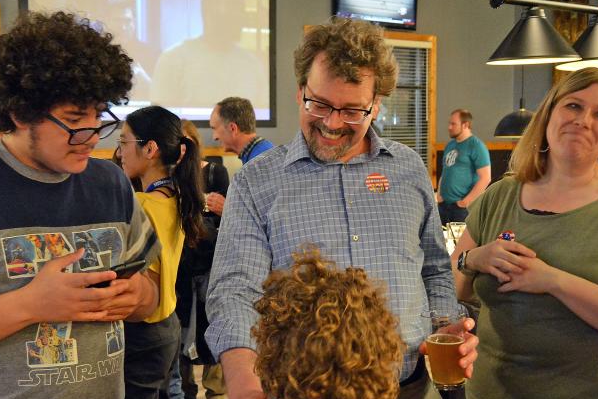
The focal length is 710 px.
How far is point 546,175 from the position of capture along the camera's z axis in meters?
2.07

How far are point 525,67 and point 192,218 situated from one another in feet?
25.9

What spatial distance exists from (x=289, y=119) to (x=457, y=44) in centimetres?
270

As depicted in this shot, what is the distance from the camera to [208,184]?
177 inches

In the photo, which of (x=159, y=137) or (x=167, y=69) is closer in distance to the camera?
(x=159, y=137)

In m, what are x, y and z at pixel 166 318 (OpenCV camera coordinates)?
(-0.49, 0.44, 2.57)

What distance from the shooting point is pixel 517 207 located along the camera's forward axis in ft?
6.79

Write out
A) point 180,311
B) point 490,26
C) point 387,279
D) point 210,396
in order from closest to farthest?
point 387,279, point 180,311, point 210,396, point 490,26

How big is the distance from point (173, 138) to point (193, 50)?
15.5 ft

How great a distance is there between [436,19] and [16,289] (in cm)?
845

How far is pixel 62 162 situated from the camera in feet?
4.57

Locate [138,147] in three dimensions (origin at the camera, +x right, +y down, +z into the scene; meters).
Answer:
(-0.63, -0.20, 2.76)

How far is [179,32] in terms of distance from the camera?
722 centimetres

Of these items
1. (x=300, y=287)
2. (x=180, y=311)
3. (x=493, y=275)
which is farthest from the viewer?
(x=180, y=311)

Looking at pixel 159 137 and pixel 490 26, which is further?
pixel 490 26

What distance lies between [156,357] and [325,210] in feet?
3.75

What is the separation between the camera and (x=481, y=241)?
2.14 meters

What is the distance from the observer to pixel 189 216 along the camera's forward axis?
2789mm

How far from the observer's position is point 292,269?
1.31m

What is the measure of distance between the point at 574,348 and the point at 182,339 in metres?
2.20

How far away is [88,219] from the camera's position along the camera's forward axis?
1.47 meters

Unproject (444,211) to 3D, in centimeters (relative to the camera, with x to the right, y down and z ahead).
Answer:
(149, 13, 746)

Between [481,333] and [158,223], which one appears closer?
[481,333]
